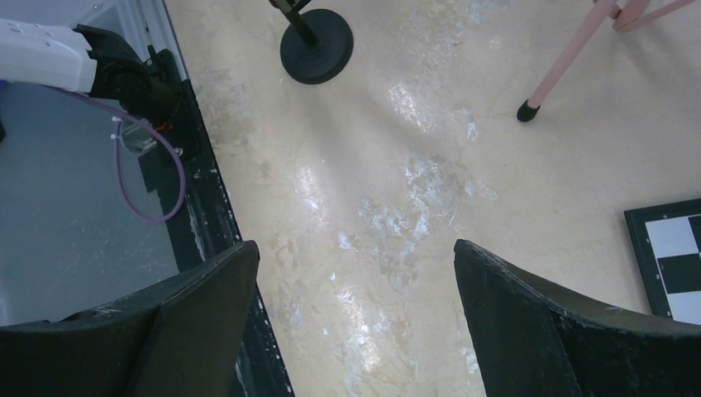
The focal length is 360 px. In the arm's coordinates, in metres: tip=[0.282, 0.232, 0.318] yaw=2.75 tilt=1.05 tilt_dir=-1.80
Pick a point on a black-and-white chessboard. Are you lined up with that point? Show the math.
Black-and-white chessboard: at (663, 225)
Spot straight below the gripper: (424, 277)
Error right in the image ≈ 0.241 m
Error up in the image ≈ 0.048 m
Image right, in the arm's axes = (cos(yaw), sin(yaw)) = (cos(2.75), sin(2.75)) = (-0.924, 0.382)
Image up, in the arm's axes = (-sin(yaw), cos(yaw)) = (-0.382, -0.924)
Move = error right * image right + error up * image up = 0.241 * (-0.924, 0.382) + 0.048 * (-0.382, -0.924) = (-0.241, 0.048) m
Target = tip + move = (0.282, 0.232) + (-0.241, 0.048) = (0.041, 0.280) m
Length of the move = sqrt((-0.241)^2 + 0.048^2) = 0.246 m
Lined up (within 0.02 m)? 0.246 >= 0.02, so no
